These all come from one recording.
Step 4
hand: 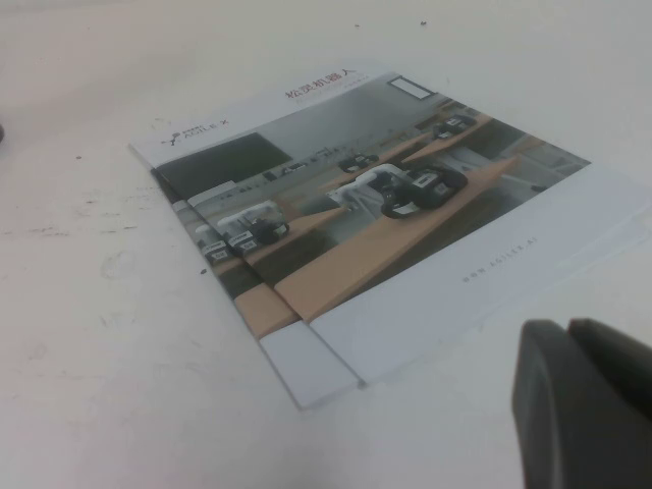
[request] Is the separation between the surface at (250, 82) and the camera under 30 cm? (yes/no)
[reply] no
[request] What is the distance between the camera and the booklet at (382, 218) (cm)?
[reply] 37.2
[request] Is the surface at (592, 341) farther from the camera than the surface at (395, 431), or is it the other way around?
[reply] surface at (395, 431)
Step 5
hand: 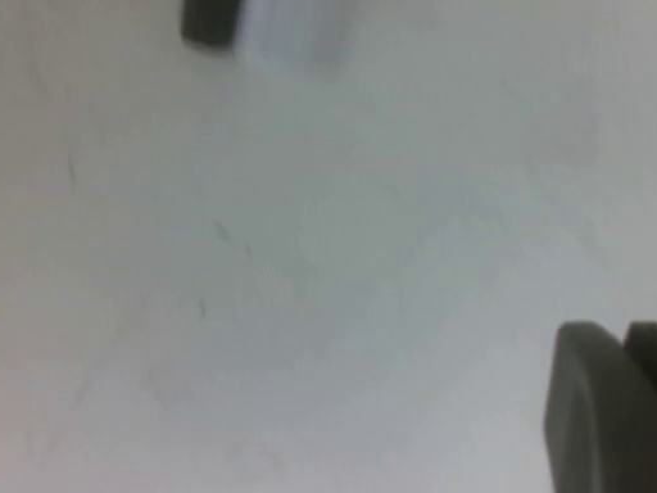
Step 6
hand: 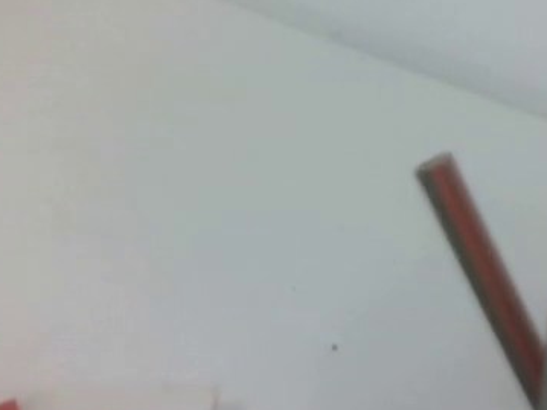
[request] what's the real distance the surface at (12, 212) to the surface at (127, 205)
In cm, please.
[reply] 6.4
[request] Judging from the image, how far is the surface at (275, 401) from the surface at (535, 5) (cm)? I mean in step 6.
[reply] 30.4
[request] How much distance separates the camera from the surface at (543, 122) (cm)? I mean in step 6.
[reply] 58.5
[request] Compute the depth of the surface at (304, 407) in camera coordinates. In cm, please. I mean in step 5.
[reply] 25.3
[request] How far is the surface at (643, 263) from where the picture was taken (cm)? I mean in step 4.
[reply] 32.2
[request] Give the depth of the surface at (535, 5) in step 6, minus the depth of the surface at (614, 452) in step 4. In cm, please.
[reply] 47.7
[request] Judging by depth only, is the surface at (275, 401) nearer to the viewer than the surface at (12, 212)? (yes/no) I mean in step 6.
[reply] yes
